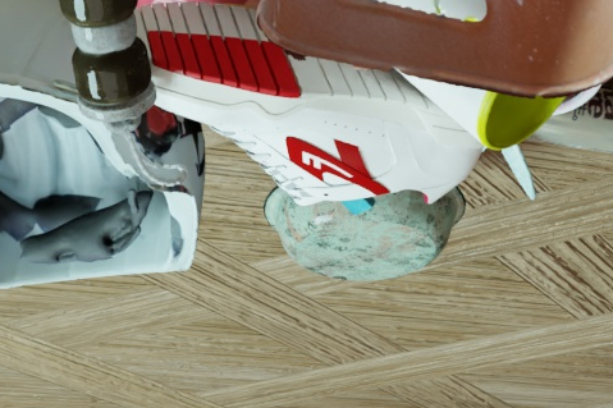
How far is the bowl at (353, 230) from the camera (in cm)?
91.2
